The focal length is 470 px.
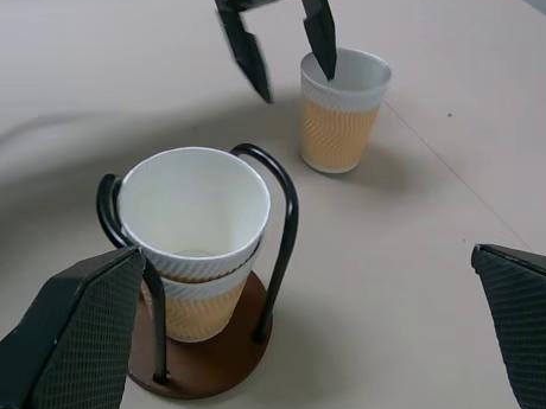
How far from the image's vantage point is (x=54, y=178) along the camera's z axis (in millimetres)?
360

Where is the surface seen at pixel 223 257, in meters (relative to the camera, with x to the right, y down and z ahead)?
(-0.022, 0.023, 0.205)

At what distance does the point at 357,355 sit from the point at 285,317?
0.054m

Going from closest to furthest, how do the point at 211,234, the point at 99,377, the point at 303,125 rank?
the point at 99,377 → the point at 211,234 → the point at 303,125

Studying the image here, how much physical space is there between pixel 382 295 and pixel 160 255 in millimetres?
199

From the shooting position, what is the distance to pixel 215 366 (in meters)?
0.282

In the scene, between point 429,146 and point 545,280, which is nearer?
point 545,280

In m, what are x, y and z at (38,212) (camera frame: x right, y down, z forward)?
(-0.172, 0.006, 0.337)

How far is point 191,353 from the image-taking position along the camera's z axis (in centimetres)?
28.4

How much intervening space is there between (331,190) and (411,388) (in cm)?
17.1

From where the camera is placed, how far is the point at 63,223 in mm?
335

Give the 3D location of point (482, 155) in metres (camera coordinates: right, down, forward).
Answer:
(0.209, -0.048, 0.472)

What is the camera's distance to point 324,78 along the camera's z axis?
1.283ft

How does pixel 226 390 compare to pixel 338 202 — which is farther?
pixel 338 202

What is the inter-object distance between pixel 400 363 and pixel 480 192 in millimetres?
201

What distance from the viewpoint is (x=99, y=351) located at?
0.246ft

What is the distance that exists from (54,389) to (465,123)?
0.511 m

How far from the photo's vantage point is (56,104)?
16.19 inches

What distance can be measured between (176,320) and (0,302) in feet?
0.409

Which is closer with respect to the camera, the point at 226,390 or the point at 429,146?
the point at 226,390

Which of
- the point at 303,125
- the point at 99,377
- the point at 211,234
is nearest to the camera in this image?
the point at 99,377

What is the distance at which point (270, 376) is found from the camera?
0.291 meters

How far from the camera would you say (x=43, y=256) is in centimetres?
31.5
